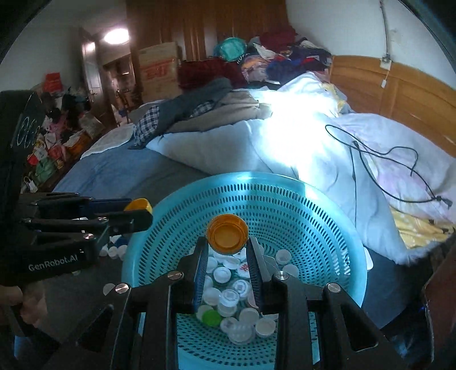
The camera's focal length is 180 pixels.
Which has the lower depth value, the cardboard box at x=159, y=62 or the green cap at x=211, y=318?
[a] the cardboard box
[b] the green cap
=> b
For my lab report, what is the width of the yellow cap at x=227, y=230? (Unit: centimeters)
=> 2.8 cm.
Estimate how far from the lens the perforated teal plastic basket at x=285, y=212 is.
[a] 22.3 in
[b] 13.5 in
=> b
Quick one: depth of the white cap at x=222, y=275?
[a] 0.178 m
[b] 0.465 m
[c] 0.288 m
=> c
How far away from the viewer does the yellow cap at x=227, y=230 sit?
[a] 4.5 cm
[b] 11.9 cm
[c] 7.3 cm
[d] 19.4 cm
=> b
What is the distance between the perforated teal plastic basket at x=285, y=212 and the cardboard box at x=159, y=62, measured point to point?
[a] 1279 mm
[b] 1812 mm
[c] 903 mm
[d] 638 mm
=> b
